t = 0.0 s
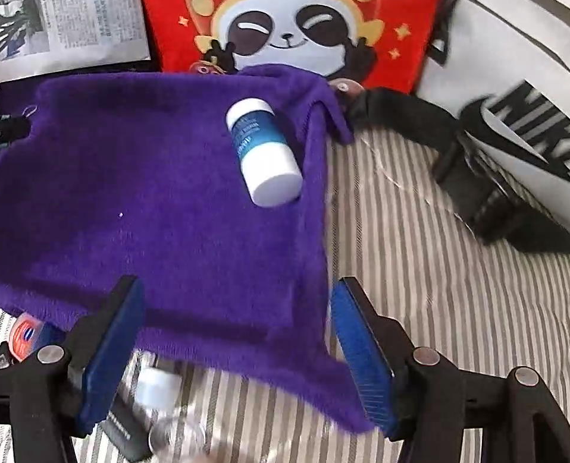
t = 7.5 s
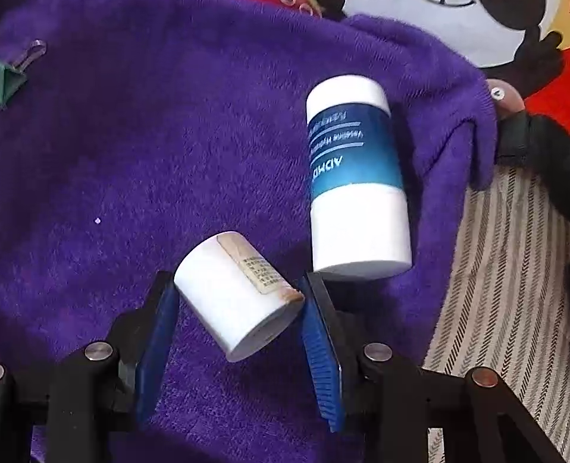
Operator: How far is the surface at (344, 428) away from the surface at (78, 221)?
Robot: approx. 0.135 m
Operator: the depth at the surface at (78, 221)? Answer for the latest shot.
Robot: approx. 0.143 m
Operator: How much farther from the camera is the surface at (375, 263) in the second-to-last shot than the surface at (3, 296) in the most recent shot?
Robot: 0.109 m
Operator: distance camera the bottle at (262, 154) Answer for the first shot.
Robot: approx. 0.228 m
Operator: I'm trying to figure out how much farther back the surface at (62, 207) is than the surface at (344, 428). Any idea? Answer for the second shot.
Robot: approx. 0.076 m
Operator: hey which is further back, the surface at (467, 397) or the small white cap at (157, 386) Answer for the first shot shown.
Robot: the small white cap at (157, 386)
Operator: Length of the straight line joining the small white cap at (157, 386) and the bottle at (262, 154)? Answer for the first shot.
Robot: approx. 0.152 m
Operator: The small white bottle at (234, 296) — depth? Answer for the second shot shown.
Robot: approx. 0.100 m
